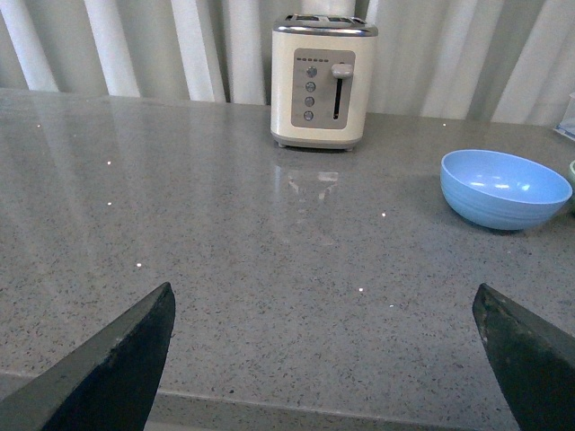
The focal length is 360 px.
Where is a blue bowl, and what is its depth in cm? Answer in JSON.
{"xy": [527, 188], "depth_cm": 43.5}
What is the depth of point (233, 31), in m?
0.743
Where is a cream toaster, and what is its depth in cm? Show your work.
Position in the image: (322, 53)
Opposite edges: (271, 79), (369, 83)
Apparent size = sqrt((369 - 271)^2 + (83 - 79)^2) = 98 px
Real size: about 14.6 cm
Depth = focal length * real size / apparent size = 360 * 14.6 / 98 = 53.6 cm
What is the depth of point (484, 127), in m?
0.751
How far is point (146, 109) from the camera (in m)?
0.786
